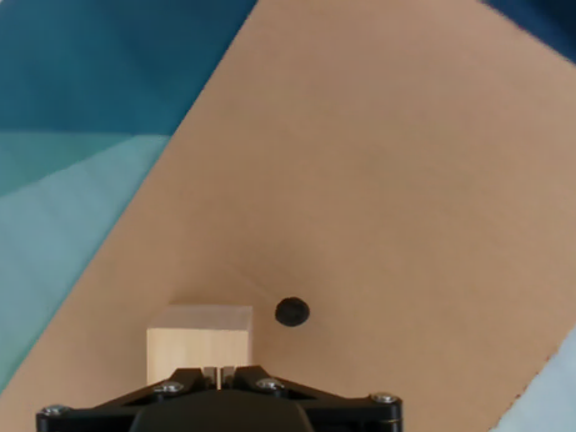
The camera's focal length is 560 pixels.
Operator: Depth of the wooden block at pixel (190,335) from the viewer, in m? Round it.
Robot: 0.33
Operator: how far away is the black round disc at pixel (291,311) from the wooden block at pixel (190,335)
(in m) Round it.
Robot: 0.08
